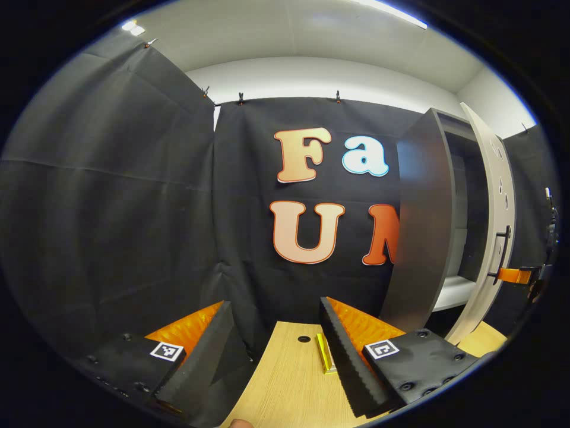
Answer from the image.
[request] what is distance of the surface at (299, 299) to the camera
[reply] 89cm
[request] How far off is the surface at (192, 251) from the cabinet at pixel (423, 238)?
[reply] 84cm
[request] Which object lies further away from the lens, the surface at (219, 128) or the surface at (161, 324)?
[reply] The surface at (219, 128)
